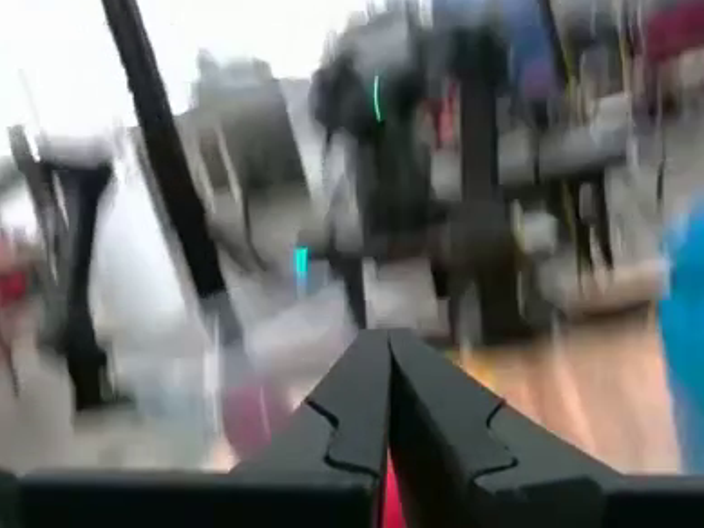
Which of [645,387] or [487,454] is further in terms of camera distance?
[645,387]

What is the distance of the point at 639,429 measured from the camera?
50.5 centimetres

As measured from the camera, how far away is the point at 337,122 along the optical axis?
20.57 inches

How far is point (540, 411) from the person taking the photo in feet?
1.88

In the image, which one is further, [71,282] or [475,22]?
[71,282]

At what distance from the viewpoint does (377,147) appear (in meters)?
0.52

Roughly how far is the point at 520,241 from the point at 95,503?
0.72 meters

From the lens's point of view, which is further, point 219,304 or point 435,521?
point 219,304

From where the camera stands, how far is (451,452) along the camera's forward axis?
6.5 centimetres

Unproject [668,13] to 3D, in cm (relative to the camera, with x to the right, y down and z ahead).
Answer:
(282.8, -224.5, 524.8)

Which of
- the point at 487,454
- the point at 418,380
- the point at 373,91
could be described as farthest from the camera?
the point at 373,91

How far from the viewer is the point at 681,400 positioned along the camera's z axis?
1.276ft

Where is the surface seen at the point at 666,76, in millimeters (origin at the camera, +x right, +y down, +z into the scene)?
(2899, -1731, 5428)

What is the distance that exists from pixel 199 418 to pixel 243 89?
195.64 inches

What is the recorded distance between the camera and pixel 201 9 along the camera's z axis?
14.338ft

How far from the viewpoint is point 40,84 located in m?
3.31

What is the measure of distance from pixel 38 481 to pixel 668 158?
20.536 ft

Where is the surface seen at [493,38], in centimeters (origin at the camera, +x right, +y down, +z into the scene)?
(16.6, -26.6, 68.9)

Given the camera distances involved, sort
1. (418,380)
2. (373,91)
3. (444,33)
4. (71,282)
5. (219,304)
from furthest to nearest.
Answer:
(71,282) → (219,304) → (444,33) → (373,91) → (418,380)

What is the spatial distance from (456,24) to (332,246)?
320 millimetres

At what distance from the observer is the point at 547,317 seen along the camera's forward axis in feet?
2.44

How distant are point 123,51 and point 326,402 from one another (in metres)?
0.72

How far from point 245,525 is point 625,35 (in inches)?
244.67
